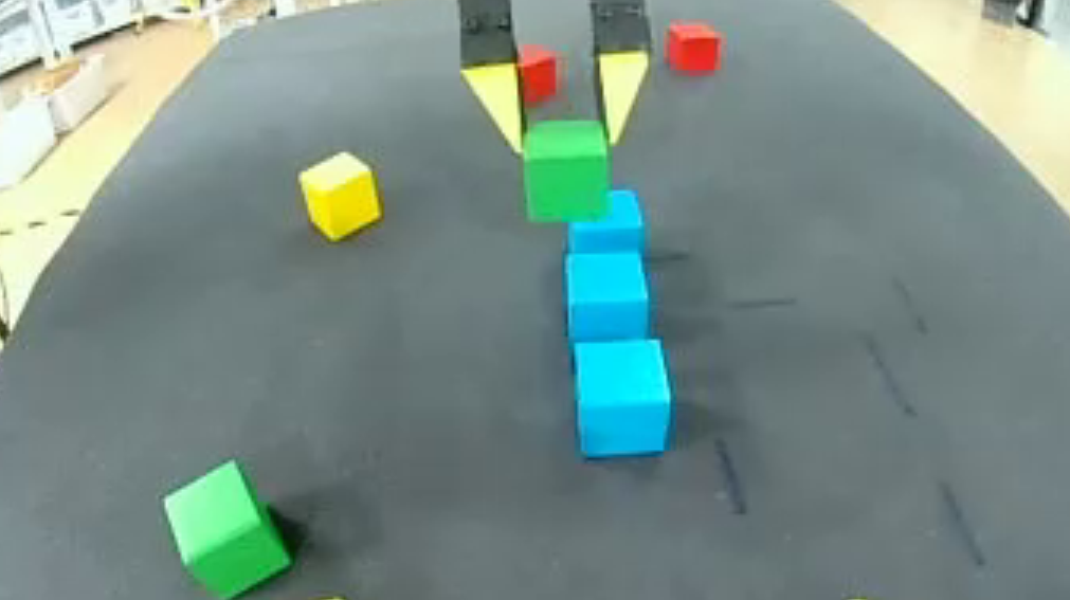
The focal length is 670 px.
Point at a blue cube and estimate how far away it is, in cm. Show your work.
Pixel: (623, 382)
Endpoints: (623, 341), (623, 455)
Size in the image = 455 - 341 = 114 px
True size ≈ 4.0 cm
Depth = focal length * true size / size in the image = 670 * 4.0 / 114 = 23.5 cm
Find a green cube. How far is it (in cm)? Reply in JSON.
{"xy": [230, 544], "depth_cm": 18.0}
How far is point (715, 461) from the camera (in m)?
0.24
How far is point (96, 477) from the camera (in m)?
0.22
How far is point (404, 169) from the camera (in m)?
0.37
